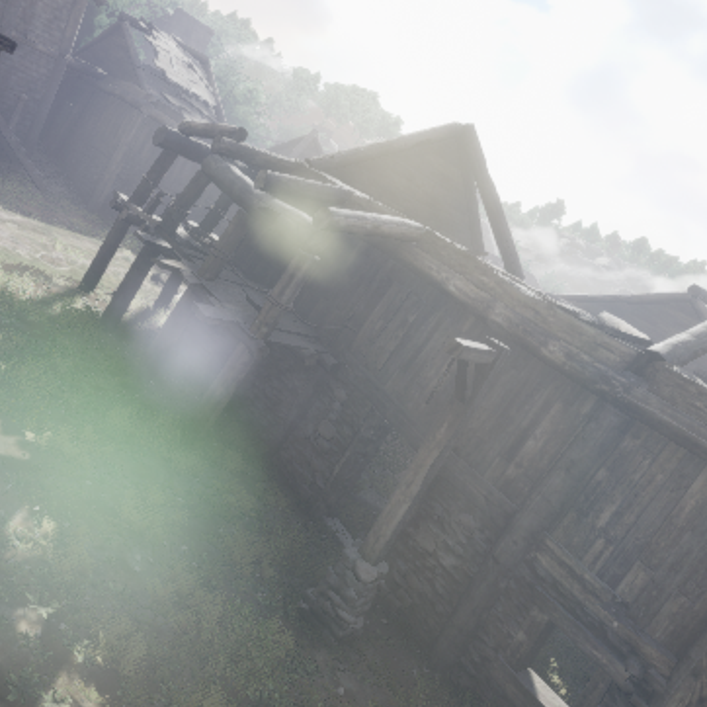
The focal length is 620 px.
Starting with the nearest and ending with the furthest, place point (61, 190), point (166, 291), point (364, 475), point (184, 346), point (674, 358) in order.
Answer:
point (674, 358)
point (364, 475)
point (184, 346)
point (166, 291)
point (61, 190)

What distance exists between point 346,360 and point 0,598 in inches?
297

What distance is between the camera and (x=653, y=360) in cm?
1012

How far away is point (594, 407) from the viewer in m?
9.97

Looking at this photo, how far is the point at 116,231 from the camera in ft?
51.9

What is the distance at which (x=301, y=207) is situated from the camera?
48.1 ft

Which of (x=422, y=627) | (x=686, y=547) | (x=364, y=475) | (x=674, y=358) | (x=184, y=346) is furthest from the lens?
(x=184, y=346)

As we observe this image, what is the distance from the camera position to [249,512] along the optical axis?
11.1 meters

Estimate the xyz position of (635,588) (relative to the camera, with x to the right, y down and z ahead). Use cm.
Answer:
(354, 295, 925)

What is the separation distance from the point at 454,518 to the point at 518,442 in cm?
162

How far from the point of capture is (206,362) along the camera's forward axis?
15451mm

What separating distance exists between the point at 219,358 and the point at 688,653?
10259mm

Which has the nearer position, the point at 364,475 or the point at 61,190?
the point at 364,475

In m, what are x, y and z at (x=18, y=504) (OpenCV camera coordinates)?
(-4.49, 2.02, 8.07)

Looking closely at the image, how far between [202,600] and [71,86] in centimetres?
2765

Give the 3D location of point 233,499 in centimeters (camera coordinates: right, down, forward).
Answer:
(-214, 248, 1105)

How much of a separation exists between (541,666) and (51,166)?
83.2 ft

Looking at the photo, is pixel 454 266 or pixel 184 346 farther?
pixel 184 346

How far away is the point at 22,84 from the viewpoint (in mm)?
21978

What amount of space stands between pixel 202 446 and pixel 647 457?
7.53 m

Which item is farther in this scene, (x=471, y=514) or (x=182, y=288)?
(x=182, y=288)

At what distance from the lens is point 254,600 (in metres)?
9.29

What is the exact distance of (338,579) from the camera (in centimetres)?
944
